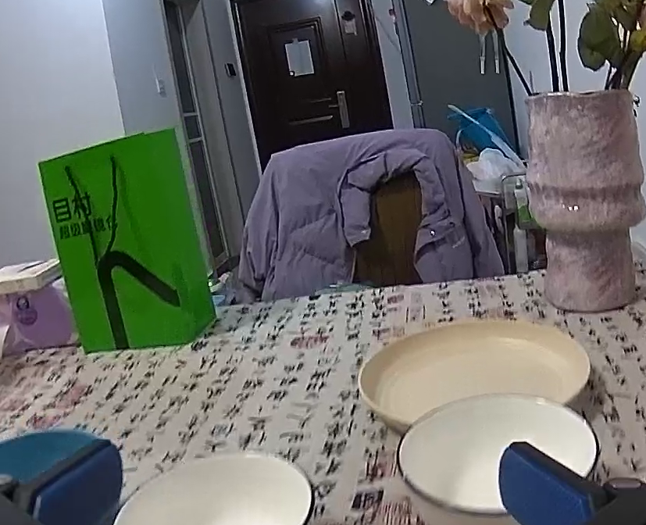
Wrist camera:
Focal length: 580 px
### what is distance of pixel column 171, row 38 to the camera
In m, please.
3.770

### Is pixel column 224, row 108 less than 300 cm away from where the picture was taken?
No.

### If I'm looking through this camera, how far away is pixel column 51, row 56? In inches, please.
112.7

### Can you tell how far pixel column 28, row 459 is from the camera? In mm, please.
387

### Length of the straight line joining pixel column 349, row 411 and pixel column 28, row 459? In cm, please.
27.8

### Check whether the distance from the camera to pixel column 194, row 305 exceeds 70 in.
No.

